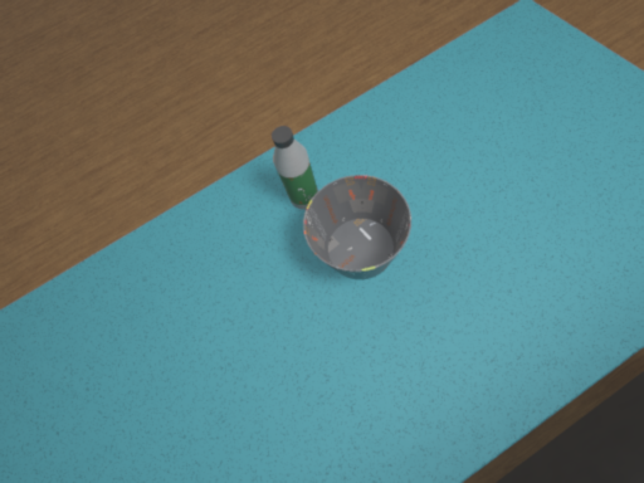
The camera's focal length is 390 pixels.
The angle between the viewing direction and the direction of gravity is 26°.
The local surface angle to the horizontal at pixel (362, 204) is 78°.
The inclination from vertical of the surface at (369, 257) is 90°.
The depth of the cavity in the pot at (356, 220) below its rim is 0.10 m.
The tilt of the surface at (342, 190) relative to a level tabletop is 78°.
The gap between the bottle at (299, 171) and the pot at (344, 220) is 0.04 m.
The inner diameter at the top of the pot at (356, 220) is 0.15 m.
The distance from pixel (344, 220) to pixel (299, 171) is 0.12 m.
